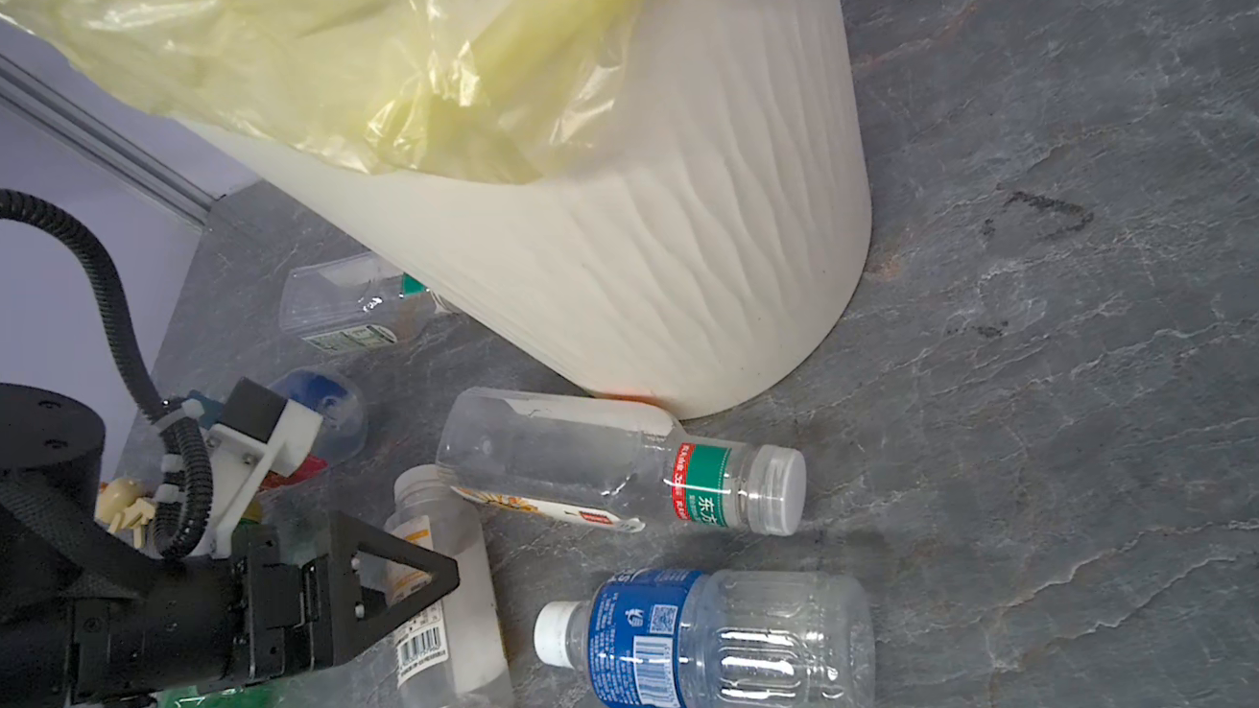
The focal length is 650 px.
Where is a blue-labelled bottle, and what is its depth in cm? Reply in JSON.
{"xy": [684, 645], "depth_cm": 27.4}
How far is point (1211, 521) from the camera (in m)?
0.259
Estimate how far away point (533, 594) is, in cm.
39.5
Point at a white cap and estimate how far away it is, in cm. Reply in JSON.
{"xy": [780, 473], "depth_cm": 30.1}
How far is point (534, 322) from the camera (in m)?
0.279
